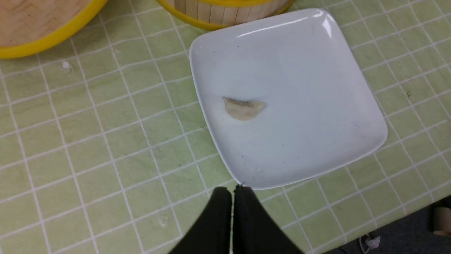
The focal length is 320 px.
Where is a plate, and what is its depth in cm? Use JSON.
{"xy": [310, 105], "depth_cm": 44.4}
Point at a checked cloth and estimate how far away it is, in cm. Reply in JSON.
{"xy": [105, 141], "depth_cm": 40.4}
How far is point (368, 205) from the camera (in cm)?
42.0
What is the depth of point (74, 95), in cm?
41.7
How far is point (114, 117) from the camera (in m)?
0.415
